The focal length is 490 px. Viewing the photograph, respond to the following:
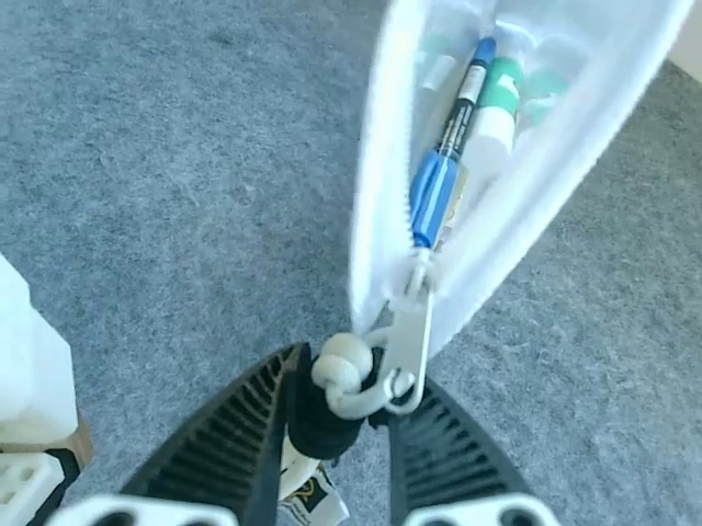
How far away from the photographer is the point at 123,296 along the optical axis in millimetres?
244

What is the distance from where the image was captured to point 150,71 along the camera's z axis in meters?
0.333

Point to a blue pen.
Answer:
(434,196)

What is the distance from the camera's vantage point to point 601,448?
0.237 metres

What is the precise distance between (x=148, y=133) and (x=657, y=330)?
31.9 centimetres

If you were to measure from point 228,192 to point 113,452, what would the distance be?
147mm

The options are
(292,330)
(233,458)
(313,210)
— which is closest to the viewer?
(233,458)

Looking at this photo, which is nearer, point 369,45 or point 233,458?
point 233,458

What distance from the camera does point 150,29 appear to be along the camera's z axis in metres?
0.357

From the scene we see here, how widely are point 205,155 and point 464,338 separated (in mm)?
187

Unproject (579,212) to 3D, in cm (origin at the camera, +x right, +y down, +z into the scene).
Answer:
(13.7, -3.3, 31.8)

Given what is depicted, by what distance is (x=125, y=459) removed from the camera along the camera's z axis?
0.675 ft

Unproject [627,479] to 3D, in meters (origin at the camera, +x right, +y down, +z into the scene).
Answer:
(0.122, 0.101, 0.231)

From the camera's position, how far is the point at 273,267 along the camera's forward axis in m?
0.265

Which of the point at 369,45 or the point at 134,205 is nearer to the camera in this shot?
the point at 134,205

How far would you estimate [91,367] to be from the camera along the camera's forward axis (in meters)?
0.224

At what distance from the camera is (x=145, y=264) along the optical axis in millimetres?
256

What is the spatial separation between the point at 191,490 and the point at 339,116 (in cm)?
29.2
